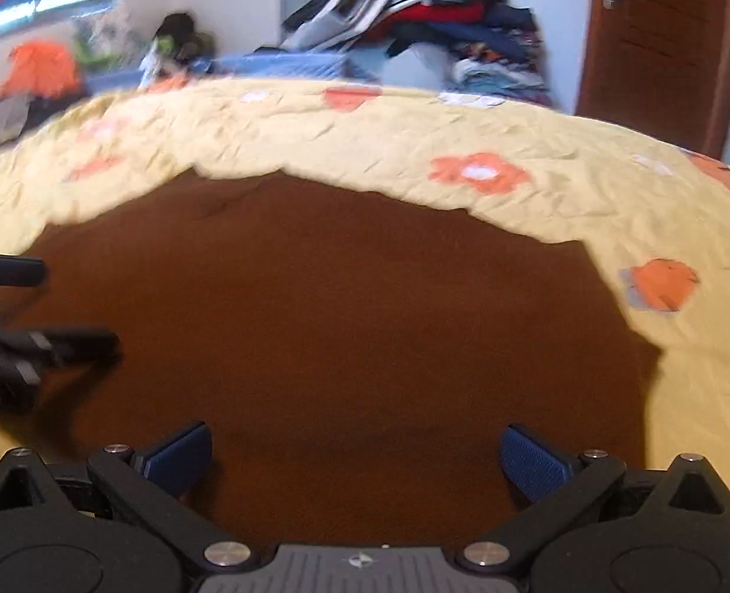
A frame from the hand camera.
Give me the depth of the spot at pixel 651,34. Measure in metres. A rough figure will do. 1.74 m
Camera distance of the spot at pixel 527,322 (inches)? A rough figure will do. 9 in
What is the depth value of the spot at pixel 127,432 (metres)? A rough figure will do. 0.15 m
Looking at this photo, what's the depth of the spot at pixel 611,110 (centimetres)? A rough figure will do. 209 cm
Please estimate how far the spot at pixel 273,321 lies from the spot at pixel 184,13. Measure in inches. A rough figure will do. 127 in
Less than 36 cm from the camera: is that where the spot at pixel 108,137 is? no
